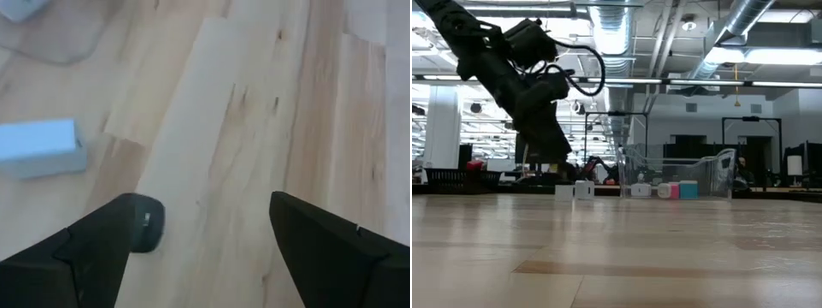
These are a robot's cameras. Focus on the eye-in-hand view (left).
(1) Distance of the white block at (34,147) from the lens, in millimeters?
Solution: 145 mm
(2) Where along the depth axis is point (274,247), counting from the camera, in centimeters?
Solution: 18.6 cm
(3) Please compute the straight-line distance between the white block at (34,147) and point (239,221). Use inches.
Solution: 5.3 in
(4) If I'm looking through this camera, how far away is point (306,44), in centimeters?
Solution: 26.8 cm
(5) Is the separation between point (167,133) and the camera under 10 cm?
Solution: no
